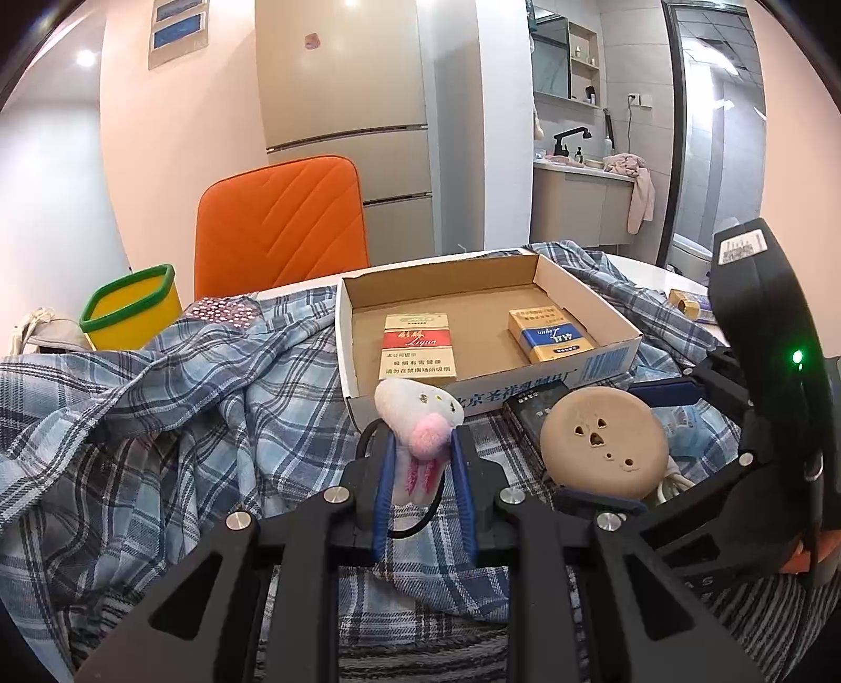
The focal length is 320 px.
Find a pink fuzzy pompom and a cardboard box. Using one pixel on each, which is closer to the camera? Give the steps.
Pink fuzzy pompom: pixel (430, 435), depth ≈ 11.1 cm
Cardboard box: pixel (477, 292), depth ≈ 36.9 cm
Depths: 11.1 < 36.9
Answer: pink fuzzy pompom
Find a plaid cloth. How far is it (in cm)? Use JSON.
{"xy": [156, 440], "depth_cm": 18.3}
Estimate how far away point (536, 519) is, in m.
0.066
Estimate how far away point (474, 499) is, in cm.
7.7
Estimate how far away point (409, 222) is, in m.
1.053
